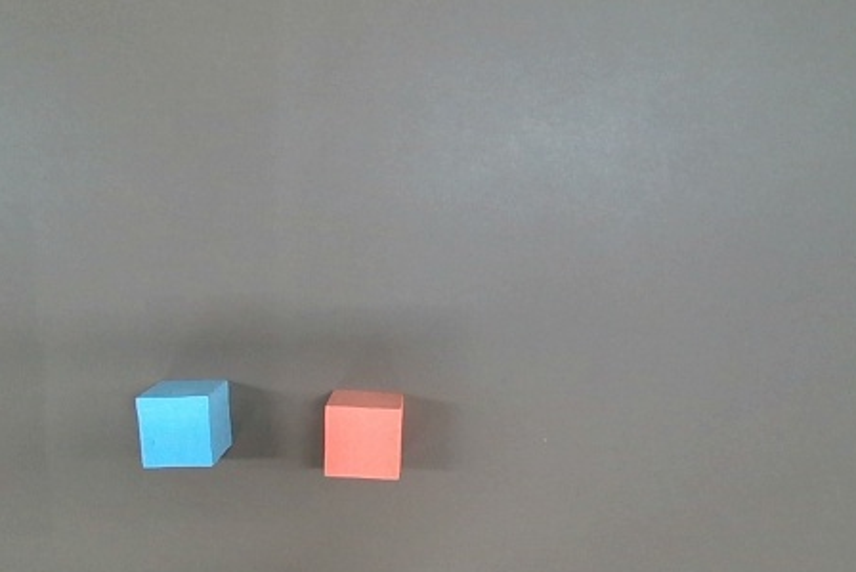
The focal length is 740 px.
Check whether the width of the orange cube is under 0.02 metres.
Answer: No.
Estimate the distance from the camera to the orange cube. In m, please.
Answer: 0.596 metres.
